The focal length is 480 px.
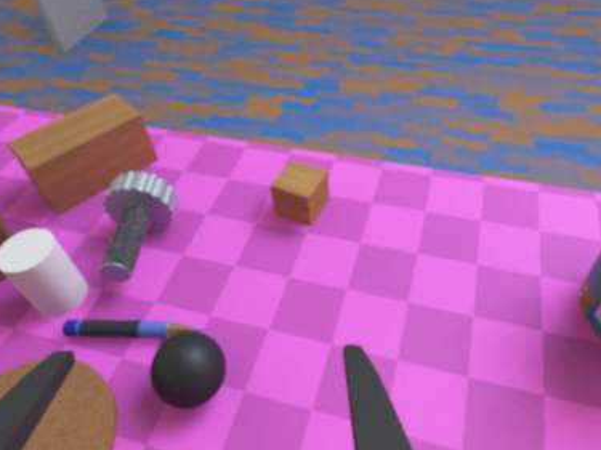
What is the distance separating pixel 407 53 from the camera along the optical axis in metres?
2.027

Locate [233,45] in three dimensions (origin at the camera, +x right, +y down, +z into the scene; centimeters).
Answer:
(-30.5, -82.6, 219.0)

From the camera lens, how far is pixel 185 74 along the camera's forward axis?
2.058m

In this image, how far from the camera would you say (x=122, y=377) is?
0.292 metres

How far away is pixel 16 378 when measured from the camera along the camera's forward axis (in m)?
0.293

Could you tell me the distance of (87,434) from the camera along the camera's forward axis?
26.8 centimetres

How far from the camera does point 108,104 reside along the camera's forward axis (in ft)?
1.285

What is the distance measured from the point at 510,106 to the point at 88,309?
1.750 m

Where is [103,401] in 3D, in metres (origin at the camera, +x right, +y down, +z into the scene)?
(-0.109, 0.097, 0.279)

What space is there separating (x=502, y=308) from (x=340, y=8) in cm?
234.7

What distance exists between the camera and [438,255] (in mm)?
327

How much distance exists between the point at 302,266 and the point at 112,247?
0.402 feet

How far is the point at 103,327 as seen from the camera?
30.3 cm
